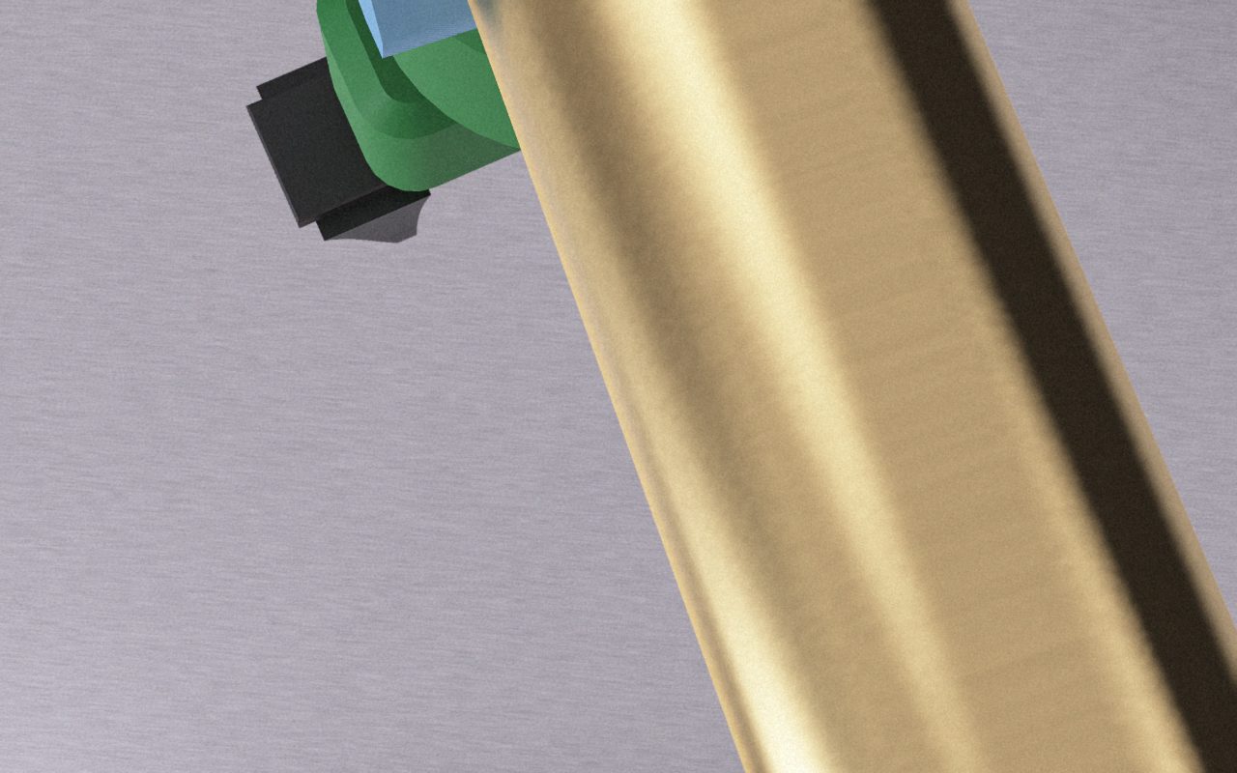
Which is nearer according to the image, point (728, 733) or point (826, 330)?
point (826, 330)

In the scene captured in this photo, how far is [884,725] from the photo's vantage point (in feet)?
1.046

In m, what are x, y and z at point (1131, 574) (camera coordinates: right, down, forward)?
(0.052, 0.019, 0.323)

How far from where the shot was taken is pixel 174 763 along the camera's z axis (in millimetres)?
1875

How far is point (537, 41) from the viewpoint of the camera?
0.358 m

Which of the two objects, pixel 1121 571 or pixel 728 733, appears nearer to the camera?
pixel 1121 571

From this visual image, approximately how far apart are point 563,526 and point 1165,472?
61.95 inches

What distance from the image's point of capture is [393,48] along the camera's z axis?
39.1cm

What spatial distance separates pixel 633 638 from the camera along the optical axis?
6.205ft

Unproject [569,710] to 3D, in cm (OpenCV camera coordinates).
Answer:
(-2.9, 19.0, 188.2)

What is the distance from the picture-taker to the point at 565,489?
6.271 ft

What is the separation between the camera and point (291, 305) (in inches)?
76.27

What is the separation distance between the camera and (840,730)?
322 mm

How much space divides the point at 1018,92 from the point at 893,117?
1.648m

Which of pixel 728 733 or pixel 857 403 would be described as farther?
pixel 728 733

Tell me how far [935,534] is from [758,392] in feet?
0.082

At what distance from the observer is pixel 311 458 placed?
1.916 meters

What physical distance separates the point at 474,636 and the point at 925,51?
5.120 feet

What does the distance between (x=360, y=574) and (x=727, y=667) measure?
1572mm

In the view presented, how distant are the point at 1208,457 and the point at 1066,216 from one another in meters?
0.169

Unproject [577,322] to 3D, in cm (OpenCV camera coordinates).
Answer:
(-2.5, -3.9, 193.5)
